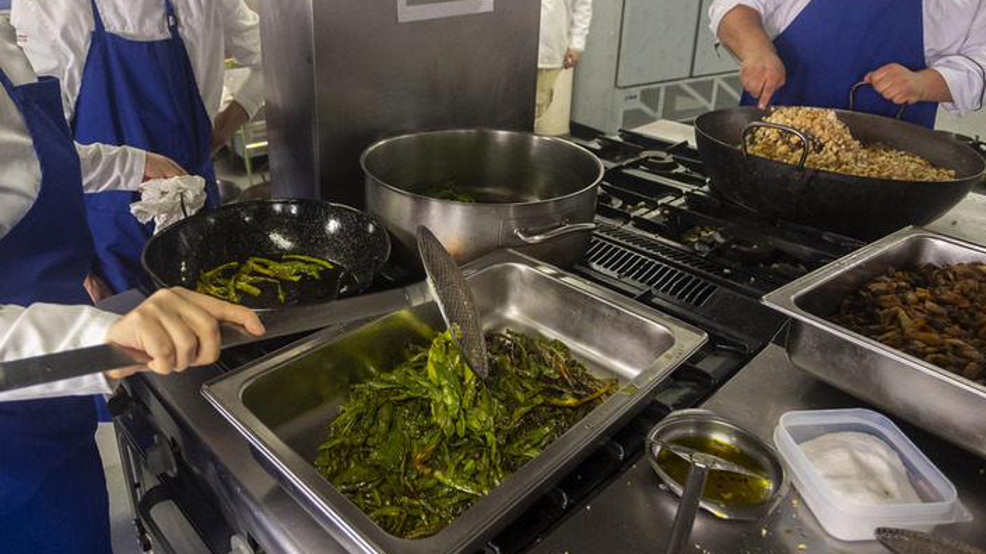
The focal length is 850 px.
How far from the camera would you say the stainless steel gastronorm tray near (376, 347) is, in m?
0.996 m
Hey, how wide's the stainless steel gastronorm tray near (376, 347), in m?
0.260 m
